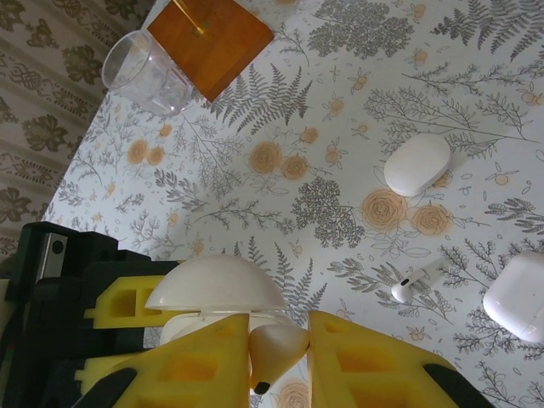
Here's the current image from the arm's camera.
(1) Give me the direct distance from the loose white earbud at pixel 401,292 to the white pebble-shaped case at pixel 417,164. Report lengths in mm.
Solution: About 109 mm
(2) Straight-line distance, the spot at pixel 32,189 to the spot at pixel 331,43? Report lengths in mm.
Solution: About 568 mm
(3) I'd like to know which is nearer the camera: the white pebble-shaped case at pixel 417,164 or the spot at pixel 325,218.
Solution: The white pebble-shaped case at pixel 417,164
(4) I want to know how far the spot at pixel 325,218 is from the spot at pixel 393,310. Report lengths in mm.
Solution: About 105 mm
